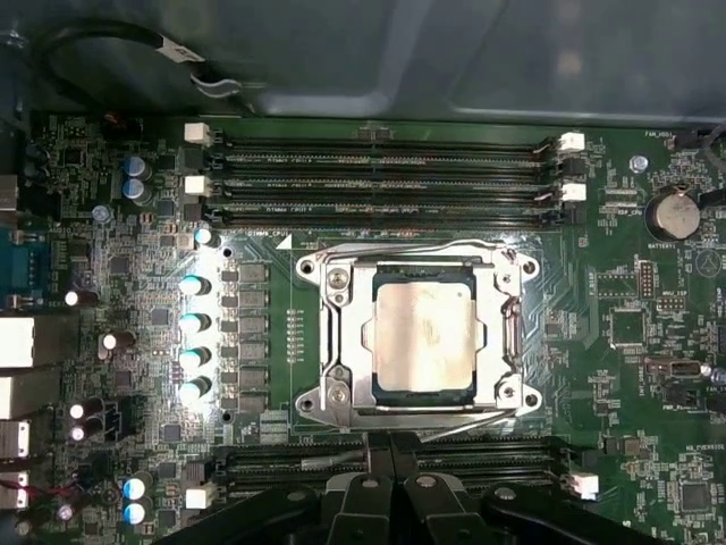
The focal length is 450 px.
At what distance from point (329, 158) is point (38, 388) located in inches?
5.48

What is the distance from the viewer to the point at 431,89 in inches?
6.62

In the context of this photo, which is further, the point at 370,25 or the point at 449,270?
the point at 449,270

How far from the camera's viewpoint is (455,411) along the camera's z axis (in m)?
0.18

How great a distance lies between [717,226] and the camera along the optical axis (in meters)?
0.20

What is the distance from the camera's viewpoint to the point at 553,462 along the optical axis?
0.18m

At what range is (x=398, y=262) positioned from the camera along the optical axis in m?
0.18

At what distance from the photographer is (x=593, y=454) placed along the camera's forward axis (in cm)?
17.2

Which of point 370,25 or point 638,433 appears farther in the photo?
point 638,433

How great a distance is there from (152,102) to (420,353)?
0.14 m

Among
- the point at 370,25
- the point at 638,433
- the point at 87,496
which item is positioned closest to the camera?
the point at 370,25

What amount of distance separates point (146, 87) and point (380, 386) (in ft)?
0.47

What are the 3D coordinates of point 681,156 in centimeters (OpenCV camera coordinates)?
(14.5, -5.5, 20.1)

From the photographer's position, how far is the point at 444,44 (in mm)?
139

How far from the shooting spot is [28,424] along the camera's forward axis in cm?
15.9

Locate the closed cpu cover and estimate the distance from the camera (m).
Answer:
(342, 340), 0.179 m

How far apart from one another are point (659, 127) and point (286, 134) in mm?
166

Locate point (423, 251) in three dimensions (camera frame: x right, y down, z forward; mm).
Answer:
(26, -11, 187)
